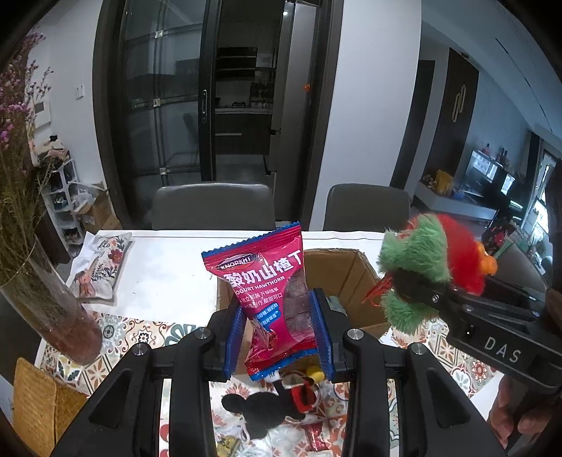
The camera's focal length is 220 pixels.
Q1. What's the depth of the spot at pixel x=411, y=169 in this frame in metres?
A1. 2.493

Q2. Any idea how far the spot at pixel x=206, y=256 is from the spot at pixel x=169, y=214 in metres?
A2. 0.561

Q3. In the actual world, the spot at pixel x=411, y=169 is how far from the spot at pixel x=300, y=146 in metres?
A3. 1.991

Q4. Quick one: depth of the spot at pixel x=333, y=102 in metres?
A4. 1.082

Q5. Please determine whether the spot at pixel x=206, y=256 is closer to the camera than the spot at pixel x=300, y=146.
A5. yes

Q6. How much distance separates the camera from the spot at pixel x=262, y=74 in metres?
A6. 2.604

Q7. So how far away from us is the spot at pixel x=169, y=214 in this picture in metres?
A7. 0.578

